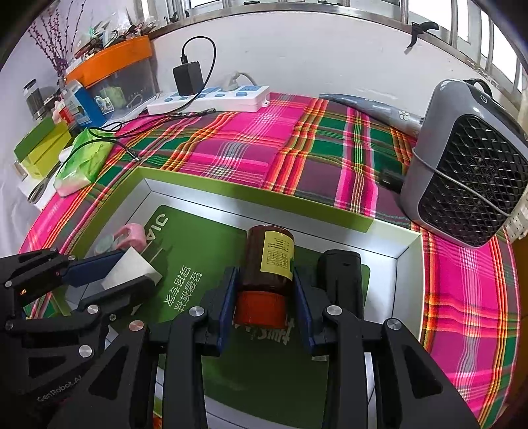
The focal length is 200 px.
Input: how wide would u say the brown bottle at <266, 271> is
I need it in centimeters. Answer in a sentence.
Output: The width across the brown bottle at <266, 271> works out to 2.8 centimeters.
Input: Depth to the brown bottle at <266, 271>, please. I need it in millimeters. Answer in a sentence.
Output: The depth of the brown bottle at <266, 271> is 101 millimeters.
